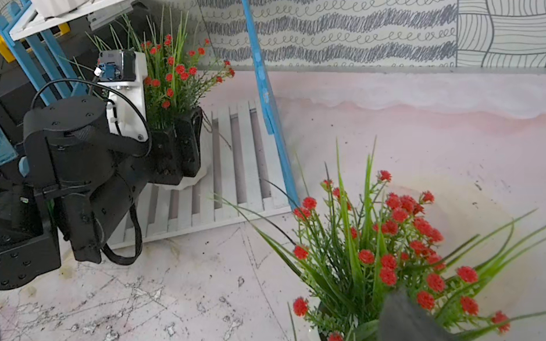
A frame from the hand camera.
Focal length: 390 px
* **measured depth of the spot at (321, 122):** 59.8 cm
* **lens-to-spot at (286, 85) distance:** 67.6 cm
* **viewer distance to the spot at (491, 193):** 47.8 cm
* **measured depth of the spot at (49, 265):** 31.3 cm
* **the spot at (286, 85) / the spot at (321, 122) distance:** 11.3 cm
* **the spot at (375, 2)/the spot at (290, 45) closer to camera:** the spot at (375, 2)
